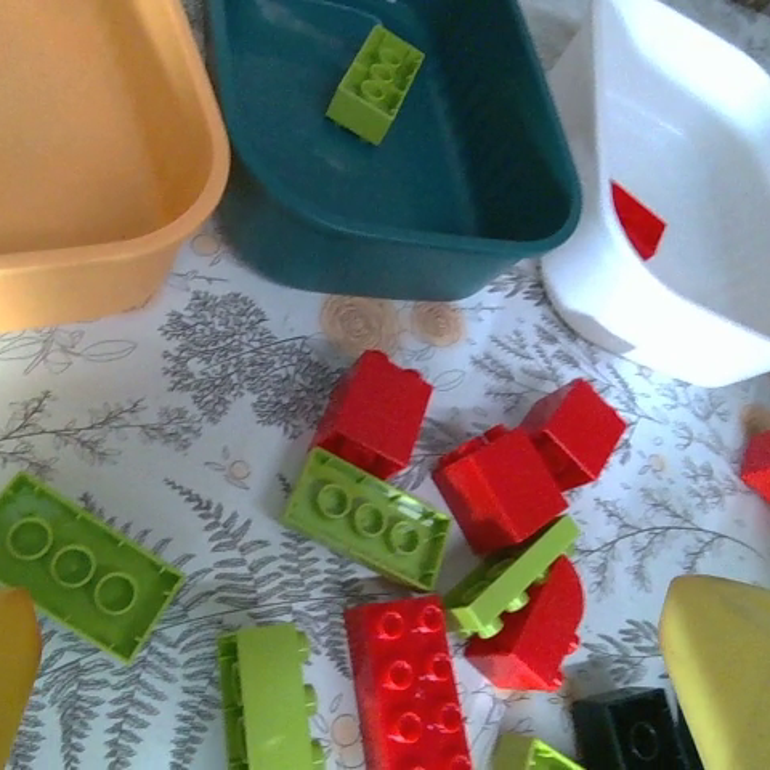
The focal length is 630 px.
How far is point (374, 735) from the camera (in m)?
0.209
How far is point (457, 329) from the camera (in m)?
0.310
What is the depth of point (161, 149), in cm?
25.9
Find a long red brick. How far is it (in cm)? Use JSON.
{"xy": [411, 682], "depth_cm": 20.9}
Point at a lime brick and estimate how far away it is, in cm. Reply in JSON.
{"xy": [376, 81], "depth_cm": 32.0}
